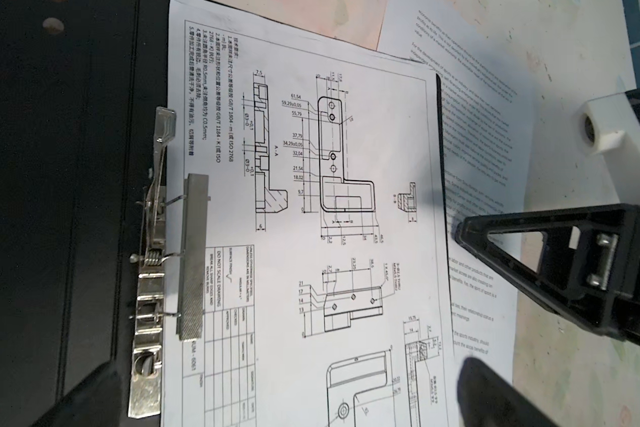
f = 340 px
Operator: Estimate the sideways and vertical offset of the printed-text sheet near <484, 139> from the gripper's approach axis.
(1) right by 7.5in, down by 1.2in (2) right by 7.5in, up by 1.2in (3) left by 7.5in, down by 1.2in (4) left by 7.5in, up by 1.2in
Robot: 1
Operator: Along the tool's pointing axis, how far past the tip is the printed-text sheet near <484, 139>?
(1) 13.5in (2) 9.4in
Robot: 2
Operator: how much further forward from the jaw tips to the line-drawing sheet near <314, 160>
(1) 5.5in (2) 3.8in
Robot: 1
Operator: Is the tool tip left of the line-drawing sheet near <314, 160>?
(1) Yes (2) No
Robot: 1
